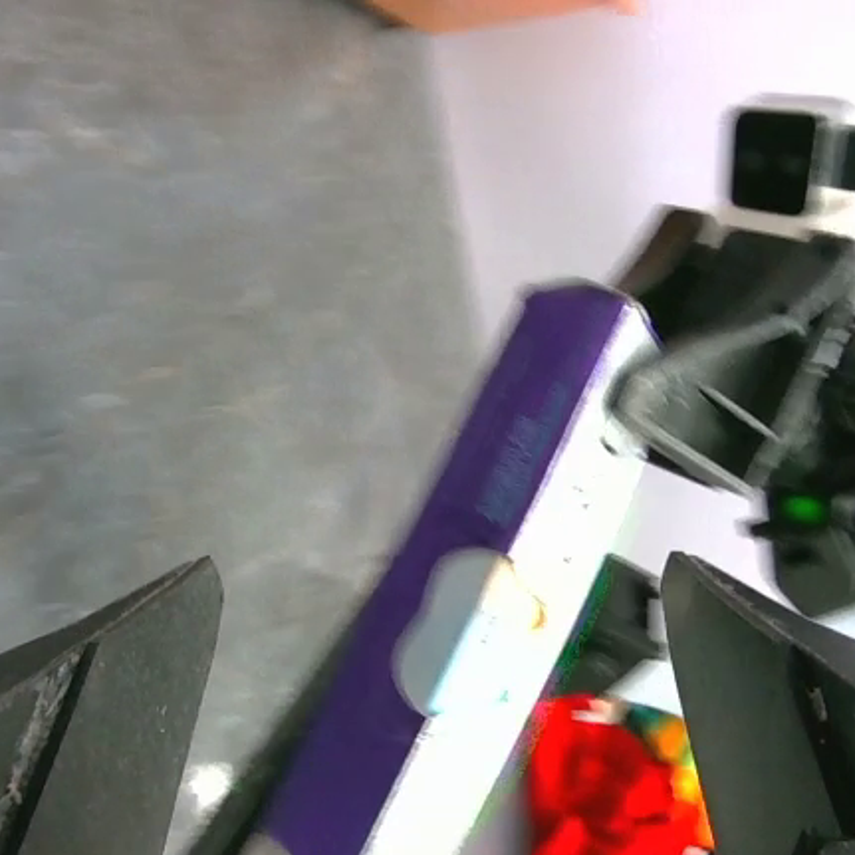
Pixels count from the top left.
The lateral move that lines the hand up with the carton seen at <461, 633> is 0.005 metres to the right.
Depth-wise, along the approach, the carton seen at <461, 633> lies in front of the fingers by 0.027 metres.
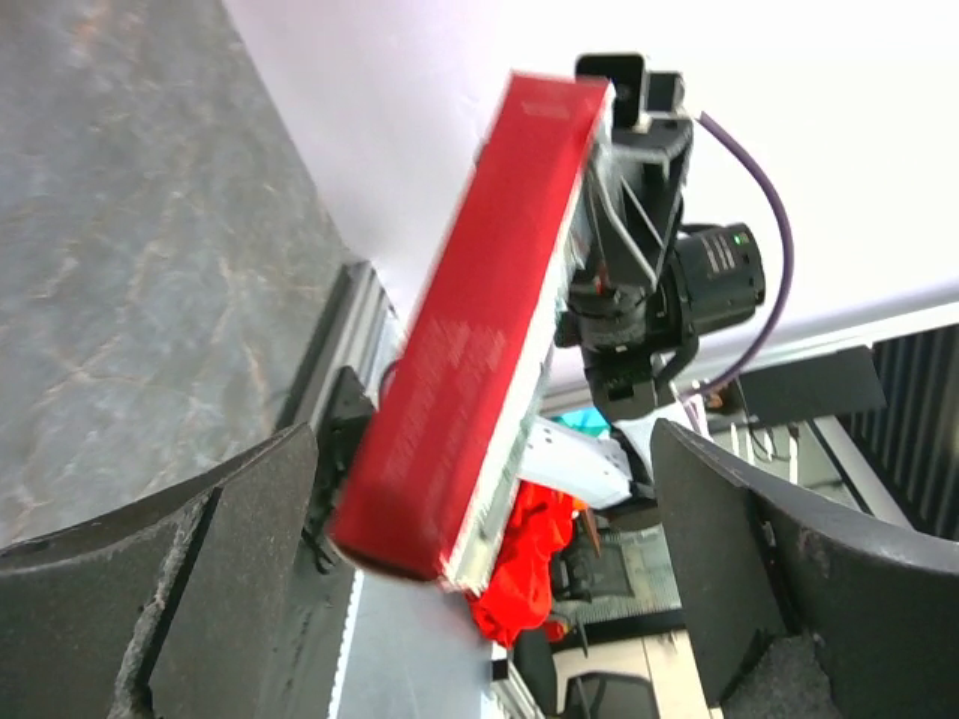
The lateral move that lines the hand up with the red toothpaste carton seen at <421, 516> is 0.017 metres to the left.
